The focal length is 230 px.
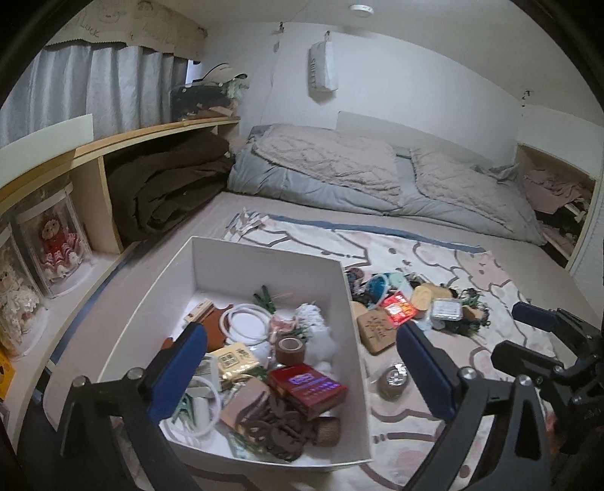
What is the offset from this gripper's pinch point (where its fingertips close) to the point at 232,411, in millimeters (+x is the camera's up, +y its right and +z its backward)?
(-144, -79, -92)

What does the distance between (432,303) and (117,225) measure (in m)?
0.744

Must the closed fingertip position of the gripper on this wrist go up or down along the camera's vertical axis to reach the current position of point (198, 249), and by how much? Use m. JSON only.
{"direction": "up", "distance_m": 0.053}

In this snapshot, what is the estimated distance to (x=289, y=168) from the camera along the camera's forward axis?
885mm

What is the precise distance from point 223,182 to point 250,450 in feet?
2.908

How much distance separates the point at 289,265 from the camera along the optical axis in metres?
0.391

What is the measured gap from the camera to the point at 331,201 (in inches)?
35.95

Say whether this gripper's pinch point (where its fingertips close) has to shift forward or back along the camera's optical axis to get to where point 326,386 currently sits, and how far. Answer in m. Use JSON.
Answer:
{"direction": "forward", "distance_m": 0.105}

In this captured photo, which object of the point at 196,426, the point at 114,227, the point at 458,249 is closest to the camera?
the point at 196,426

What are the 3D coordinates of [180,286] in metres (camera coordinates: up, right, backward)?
(-0.043, -0.195, -0.343)

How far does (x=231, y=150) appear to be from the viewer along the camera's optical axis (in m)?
0.889

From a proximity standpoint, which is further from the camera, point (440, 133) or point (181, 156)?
point (440, 133)

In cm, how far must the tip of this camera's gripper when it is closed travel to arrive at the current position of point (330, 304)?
27.5

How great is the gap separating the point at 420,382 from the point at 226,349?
0.281 m

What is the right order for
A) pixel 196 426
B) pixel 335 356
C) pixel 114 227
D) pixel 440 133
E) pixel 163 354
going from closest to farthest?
pixel 163 354 → pixel 196 426 → pixel 335 356 → pixel 114 227 → pixel 440 133

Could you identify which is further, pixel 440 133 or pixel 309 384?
pixel 440 133

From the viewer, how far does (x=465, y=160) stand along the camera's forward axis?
1152mm

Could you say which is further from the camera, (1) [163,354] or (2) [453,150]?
(2) [453,150]

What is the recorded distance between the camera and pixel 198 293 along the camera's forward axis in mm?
412

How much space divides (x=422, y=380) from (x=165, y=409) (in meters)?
0.102

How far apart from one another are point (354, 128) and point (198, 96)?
2.840 ft

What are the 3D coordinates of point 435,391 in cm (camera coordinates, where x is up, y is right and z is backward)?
(-5.0, 5.1, -6.6)

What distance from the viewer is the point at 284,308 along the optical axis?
1.380 ft

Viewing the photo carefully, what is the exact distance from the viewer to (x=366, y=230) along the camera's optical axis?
0.699 meters

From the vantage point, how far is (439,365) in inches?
2.76

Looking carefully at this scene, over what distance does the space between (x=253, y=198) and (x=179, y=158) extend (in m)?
0.397

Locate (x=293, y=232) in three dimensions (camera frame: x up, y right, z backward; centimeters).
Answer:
(8.0, -1.9, -67.3)
